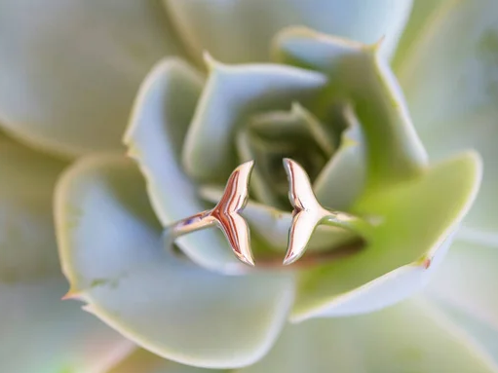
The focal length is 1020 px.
Query: What's the depth of the fish tail shaped ring at (240,226) in this frame?
Result: 94mm.
Query: Work out how far the thick fleshy leaf at (158,275) is from the camera's viewpoint.
Result: 113mm.
Query: Estimate depth: pixel (163,156).
Result: 110mm.
Query: Depth estimate for pixel (437,98), please.
Result: 116mm.
Query: What depth would a depth sensor at the camera report for pixel (159,80)?
Result: 107mm.
Query: What's the 3D distance the fish tail shaped ring at (240,226) to the thick fleshy leaf at (158,275)?
Result: 22mm.
